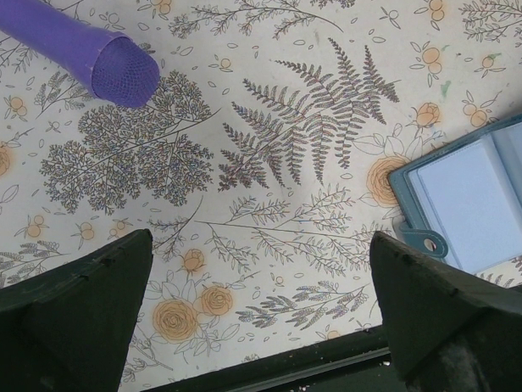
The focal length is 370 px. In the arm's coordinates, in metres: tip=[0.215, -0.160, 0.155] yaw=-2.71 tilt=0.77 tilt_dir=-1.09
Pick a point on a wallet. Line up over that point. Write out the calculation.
Wallet: at (514, 190)
Going straight down, the gripper lands at: (267, 196)
Gap right in the picture ≈ 0.188 m
Gap up in the picture ≈ 0.008 m
Picture right, in the arm's axes = (cos(yaw), sin(yaw)) = (cos(-2.71), sin(-2.71)) = (-0.908, -0.418)
Picture up, in the arm's axes = (-sin(yaw), cos(yaw)) = (0.418, -0.908)
Move = gap right * picture right + gap up * picture up = 0.188 * (-0.908, -0.418) + 0.008 * (0.418, -0.908) = (-0.167, -0.086) m
Target = tip + move = (0.215, -0.160) + (-0.167, -0.086) = (0.048, -0.246) m
Length of the move = sqrt((-0.167)^2 + (-0.086)^2) = 0.188 m
Lined up to begin with (within 0.02 m)? 0.188 >= 0.02, so no
